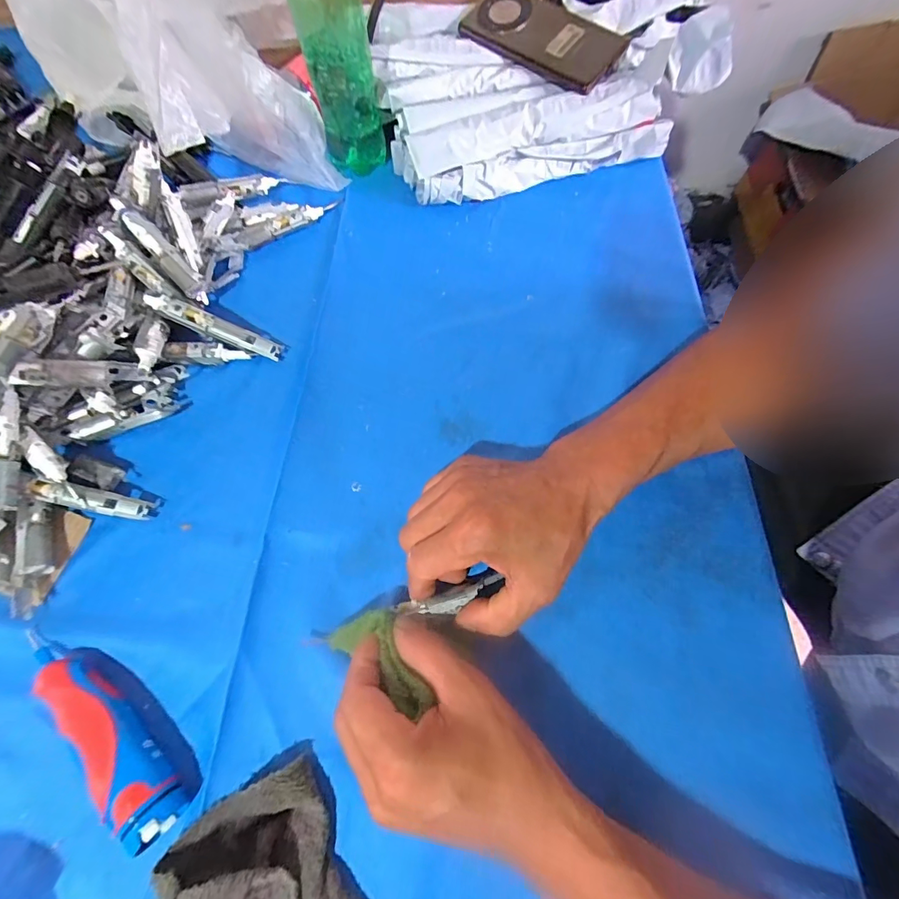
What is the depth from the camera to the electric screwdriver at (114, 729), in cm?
26.9
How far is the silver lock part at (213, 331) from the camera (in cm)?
37.8
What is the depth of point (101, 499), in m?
0.316
